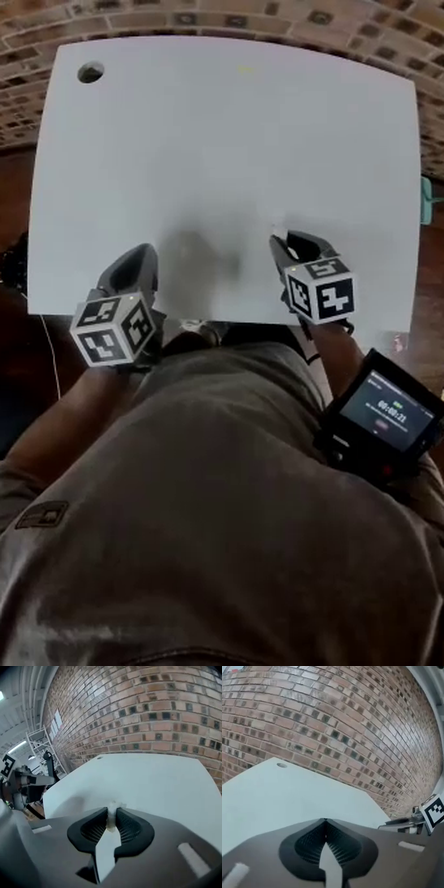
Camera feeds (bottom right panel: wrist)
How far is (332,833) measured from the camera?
8.7 cm

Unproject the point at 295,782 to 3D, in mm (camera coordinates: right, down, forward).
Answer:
(-159, 23, 323)

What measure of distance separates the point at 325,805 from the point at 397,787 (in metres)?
1.030

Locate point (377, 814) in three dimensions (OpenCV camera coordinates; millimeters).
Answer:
(263, 216, 421)

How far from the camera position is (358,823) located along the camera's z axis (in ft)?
0.926

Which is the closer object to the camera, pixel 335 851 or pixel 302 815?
pixel 335 851

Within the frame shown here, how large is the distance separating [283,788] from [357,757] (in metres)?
0.529

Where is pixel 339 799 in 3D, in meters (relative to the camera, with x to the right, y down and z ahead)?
(0.029, 0.105, 0.379)

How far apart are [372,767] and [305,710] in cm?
64.7

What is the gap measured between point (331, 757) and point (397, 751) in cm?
65.9

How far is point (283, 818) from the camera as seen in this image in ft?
0.518

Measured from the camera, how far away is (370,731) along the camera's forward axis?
0.538 meters

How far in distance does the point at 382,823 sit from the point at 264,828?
1.611ft

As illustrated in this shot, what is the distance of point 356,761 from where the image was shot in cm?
61.1

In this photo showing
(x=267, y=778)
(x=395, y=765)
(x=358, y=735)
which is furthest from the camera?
(x=395, y=765)

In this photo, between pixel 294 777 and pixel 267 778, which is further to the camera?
pixel 294 777

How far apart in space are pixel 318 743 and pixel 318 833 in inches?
19.91

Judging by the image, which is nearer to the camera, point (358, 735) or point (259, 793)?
point (259, 793)

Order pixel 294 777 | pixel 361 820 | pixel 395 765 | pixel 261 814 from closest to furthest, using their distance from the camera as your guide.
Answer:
pixel 261 814, pixel 361 820, pixel 294 777, pixel 395 765

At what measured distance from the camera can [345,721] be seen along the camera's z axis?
0.475 meters

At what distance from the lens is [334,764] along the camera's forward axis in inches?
22.71

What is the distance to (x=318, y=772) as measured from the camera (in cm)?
57.3

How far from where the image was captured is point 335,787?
0.479 meters
